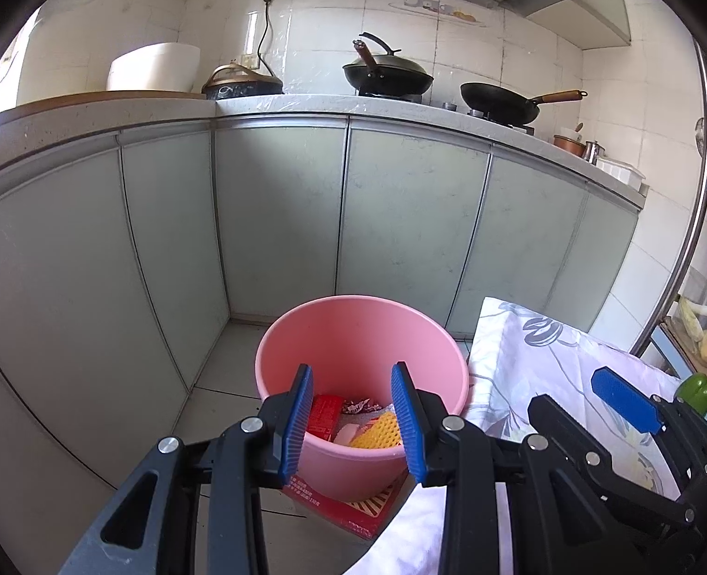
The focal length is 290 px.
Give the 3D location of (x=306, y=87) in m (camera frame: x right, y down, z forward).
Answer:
(-0.205, -0.888, 1.028)

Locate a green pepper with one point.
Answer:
[697, 393]

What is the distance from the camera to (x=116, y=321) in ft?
1.258

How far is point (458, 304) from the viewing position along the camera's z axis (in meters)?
0.931

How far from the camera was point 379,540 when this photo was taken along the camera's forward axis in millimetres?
145

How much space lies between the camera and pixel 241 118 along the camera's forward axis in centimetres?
62.7

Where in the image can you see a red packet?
[326,414]

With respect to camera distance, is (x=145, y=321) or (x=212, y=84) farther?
(x=212, y=84)

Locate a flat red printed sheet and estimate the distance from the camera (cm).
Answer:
(356, 509), 32.5 cm

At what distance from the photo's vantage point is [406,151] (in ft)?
2.225

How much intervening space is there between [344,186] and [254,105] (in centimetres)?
33.8

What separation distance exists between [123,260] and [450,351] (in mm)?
555

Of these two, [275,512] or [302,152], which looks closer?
[275,512]

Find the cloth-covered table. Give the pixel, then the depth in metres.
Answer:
(542,351), 0.329 metres

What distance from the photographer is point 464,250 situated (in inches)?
32.39

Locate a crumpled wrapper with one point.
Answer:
[361,407]

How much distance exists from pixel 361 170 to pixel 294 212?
8.68 inches

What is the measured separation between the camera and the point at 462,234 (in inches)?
31.29

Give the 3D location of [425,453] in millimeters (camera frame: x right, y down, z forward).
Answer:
(20, 46, 69)

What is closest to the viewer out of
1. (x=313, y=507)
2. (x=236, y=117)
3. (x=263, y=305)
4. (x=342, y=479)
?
(x=342, y=479)

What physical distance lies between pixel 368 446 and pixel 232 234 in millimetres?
737

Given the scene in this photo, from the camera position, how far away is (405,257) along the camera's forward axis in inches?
33.13

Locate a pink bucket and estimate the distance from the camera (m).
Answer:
(356, 328), 0.390 m
